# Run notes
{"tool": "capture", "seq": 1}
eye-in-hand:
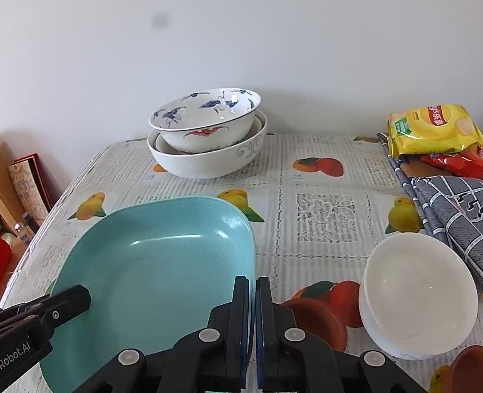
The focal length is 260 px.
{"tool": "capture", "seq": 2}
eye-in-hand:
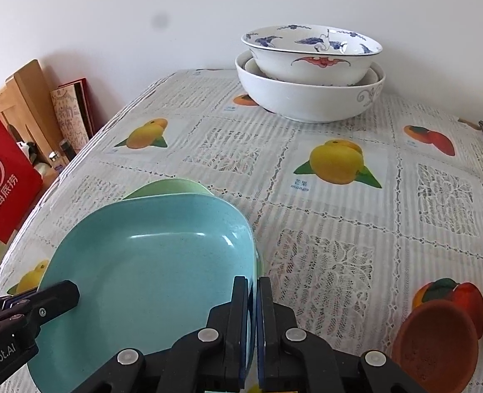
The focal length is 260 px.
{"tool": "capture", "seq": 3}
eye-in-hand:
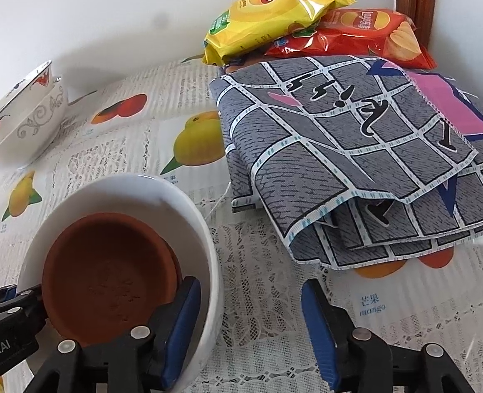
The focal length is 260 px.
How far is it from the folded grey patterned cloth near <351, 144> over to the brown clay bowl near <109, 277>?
~16.3cm
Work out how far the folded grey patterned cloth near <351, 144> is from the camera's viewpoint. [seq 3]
Somewhere near 15.4cm.
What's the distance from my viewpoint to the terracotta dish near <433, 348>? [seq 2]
Approximately 11.4cm.
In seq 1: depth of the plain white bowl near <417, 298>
I'd say 20.8cm.
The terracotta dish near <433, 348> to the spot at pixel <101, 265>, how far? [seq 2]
Just about 24.9cm.
